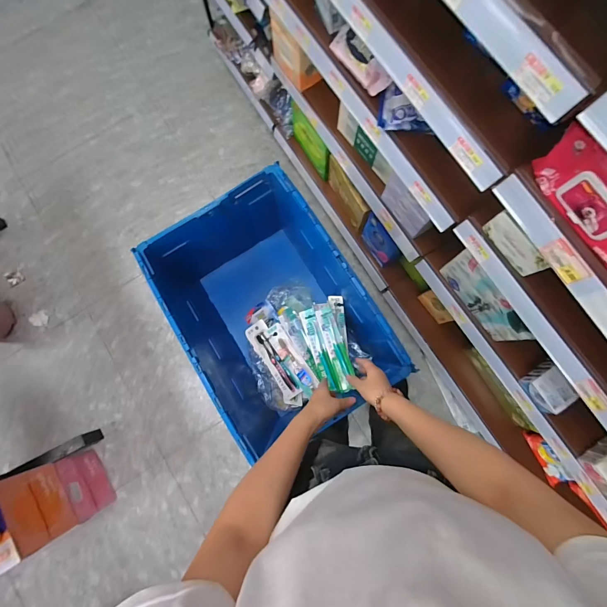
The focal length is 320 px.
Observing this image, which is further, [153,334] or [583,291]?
[153,334]

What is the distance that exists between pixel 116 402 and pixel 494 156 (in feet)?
5.53

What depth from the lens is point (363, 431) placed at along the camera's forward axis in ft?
4.43

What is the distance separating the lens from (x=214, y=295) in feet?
3.36

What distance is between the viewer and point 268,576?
0.786ft

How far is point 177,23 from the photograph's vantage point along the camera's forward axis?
5.692 ft

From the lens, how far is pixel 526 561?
0.20 metres

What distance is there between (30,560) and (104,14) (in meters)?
2.65

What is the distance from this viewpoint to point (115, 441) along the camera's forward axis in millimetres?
1430

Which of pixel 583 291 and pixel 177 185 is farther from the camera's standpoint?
pixel 177 185

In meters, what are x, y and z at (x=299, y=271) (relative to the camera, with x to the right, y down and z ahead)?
(-0.014, -0.103, 1.017)

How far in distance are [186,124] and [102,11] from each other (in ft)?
2.63

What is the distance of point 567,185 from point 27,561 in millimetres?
2165

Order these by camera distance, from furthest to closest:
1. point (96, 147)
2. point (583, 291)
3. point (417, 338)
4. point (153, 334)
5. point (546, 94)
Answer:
point (96, 147)
point (153, 334)
point (417, 338)
point (583, 291)
point (546, 94)

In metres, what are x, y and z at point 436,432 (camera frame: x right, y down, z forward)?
(0.184, 0.178, 0.437)

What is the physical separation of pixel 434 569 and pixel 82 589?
181.0 centimetres

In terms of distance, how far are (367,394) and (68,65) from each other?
2.33m

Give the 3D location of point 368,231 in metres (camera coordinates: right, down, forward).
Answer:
(0.250, -0.277, 1.210)

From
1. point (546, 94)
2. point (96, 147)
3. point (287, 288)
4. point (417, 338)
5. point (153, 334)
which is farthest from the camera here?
point (96, 147)

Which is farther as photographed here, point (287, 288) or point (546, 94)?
point (287, 288)

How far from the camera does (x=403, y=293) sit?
132.8 cm

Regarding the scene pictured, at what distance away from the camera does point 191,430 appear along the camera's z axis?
142.9cm

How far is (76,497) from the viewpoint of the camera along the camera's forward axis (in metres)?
1.20
